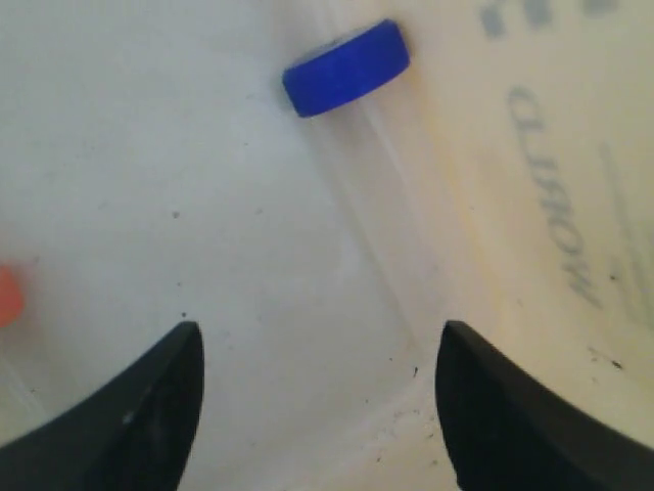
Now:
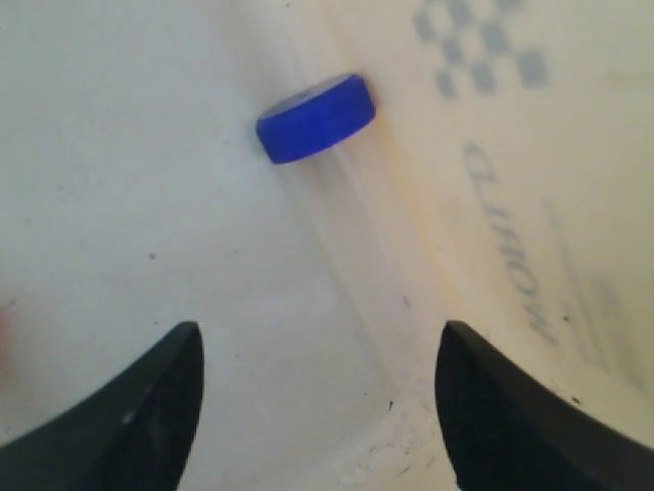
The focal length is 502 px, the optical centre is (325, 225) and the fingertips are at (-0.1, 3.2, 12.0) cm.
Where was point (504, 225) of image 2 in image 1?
[548, 177]
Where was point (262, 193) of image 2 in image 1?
[287, 151]
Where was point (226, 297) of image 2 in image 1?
[247, 262]
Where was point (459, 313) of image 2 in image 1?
[488, 280]
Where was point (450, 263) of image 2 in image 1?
[484, 225]
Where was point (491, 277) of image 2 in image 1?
[529, 238]
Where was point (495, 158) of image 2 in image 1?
[545, 100]
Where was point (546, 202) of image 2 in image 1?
[602, 147]
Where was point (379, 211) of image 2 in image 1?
[410, 169]
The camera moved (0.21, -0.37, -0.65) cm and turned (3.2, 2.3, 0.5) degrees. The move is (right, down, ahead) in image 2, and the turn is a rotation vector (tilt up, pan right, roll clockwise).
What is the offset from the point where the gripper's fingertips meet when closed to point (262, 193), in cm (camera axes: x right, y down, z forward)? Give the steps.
Match in image 1: (287, 151)
Lens distortion: small
Corrected for the turn = (287, 151) rotated by (-3.2, -2.3, -0.5) degrees = (266, 180)
Shift in y = 180 - 193 = -13 px
Pixels from centre = 180 - 225 = -45 px
Depth = (focal length · move down - pixels from centre · move ahead) / shift = (502 · (-0.37) - (-45) · (-0.65)) / (-13) = (-185.74 - 29.25) / (-13) = -214.99 / (-13) = 16.5 cm
Right of the camera = (x - centre x) · depth / focal length = (262 - 325) · 16.5 / 502 = -2.1 cm
Down from the camera = (y - centre y) · depth / focal length = (193 - 225) · 16.5 / 502 = -1.1 cm
Offset = (right, down, depth) - fingertips = (-2.1, -1.1, 16.5) - (-0.1, 3.2, 12.0) = (-2.0, -4.3, 4.5) cm
Between the fingers? no
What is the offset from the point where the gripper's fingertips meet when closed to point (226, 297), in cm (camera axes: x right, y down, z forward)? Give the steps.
Match in image 1: (247, 262)
Lens distortion: small, but there's too little parallax to triangulate reliably
Depth by eye ≈ 16.2 cm
Right of the camera = (x - centre x) · depth / focal length = (226 - 325) · 16.2 / 502 = -3.2 cm
Down from the camera = (y - centre y) · depth / focal length = (297 - 225) · 16.2 / 502 = 2.3 cm
Offset = (right, down, depth) - fingertips = (-3.2, 2.3, 16.2) - (-0.1, 3.2, 12.0) = (-3.1, -0.9, 4.2) cm
Between the fingers? no
